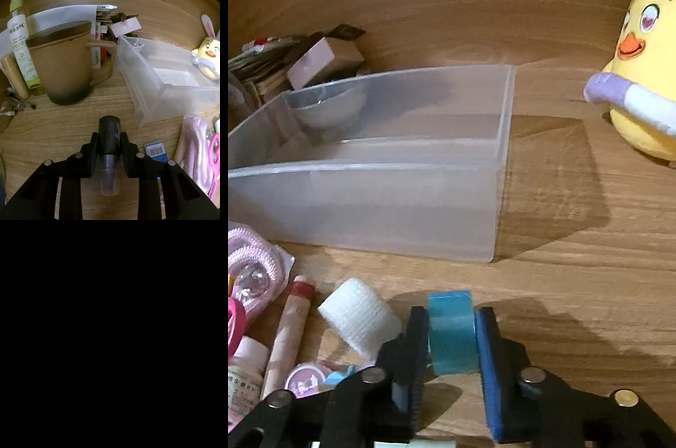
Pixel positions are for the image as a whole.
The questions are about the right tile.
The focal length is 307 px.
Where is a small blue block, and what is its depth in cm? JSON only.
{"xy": [450, 332], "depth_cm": 11.4}
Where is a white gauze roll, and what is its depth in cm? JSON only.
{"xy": [360, 317], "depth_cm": 12.6}
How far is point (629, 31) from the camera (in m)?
0.182
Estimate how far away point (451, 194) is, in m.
0.145
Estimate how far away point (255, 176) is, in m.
0.162
